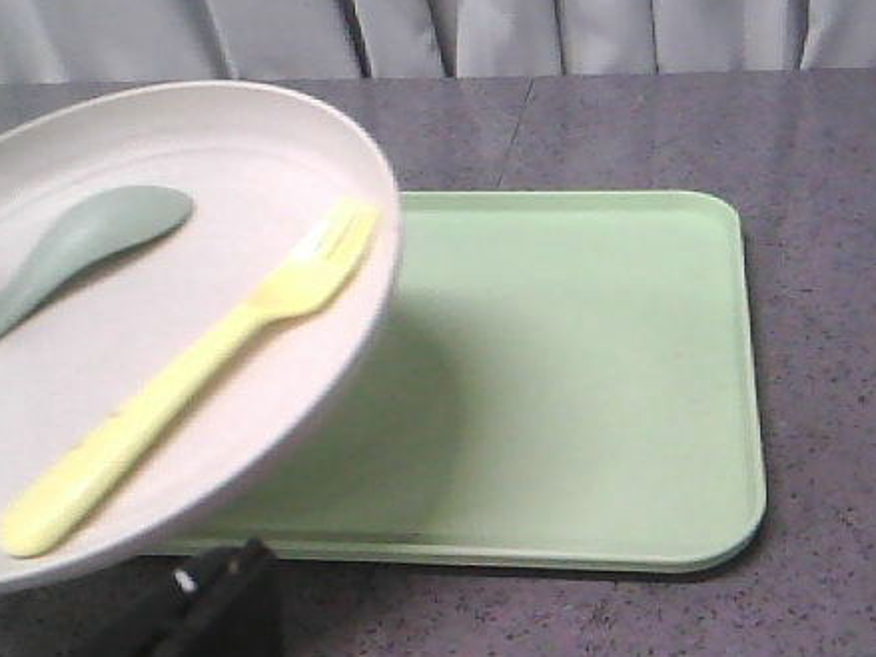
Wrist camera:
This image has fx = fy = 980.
(1) What direction, left or right, puts the gripper in line with the fork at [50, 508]? Answer in JSON.
Solution: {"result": "left"}
(2) What direction, left or right, puts the gripper in line with the sage-green spoon? Answer in JSON.
Solution: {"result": "left"}
(3) What direction, left or right, puts the gripper in line with the tray at [547, 408]? Answer in JSON.
Solution: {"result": "left"}
